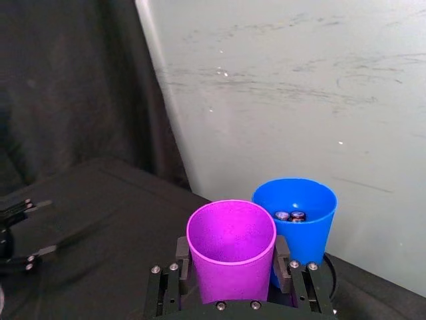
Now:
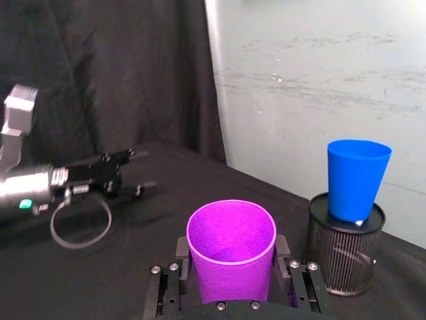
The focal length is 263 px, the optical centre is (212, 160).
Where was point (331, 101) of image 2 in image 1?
[282, 95]
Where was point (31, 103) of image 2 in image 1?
out of view
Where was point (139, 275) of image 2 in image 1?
out of view
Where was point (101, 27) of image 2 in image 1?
out of view
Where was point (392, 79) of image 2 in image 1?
[343, 67]
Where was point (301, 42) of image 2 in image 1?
[241, 29]
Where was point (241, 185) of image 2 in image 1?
[186, 211]
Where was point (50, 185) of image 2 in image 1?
out of view
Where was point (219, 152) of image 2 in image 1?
[175, 157]
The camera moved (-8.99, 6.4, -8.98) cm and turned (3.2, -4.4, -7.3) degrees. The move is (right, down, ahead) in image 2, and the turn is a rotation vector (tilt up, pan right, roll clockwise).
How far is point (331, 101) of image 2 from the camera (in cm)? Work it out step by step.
In image 1: (282, 95)
Lens distortion: small
With the camera's turn undone = (282, 95) rotated by (-3.2, 4.4, 7.3) degrees = (310, 120)
Disparity in x = 310 − 331 = -21 px
Pixels from centre = 310 − 212 = 98 px
Depth = (focal length × move right − pixels from centre × move ahead) / disparity = (263 × (-8.99) − 98 × (-8.98)) / (-21) = (-2364.37 − (-880.04)) / (-21) = -1484.33 / (-21) = 70.7 cm
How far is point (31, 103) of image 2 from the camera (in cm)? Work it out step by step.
In image 1: out of view, so can't triangulate
Depth ≈ 30.3 cm
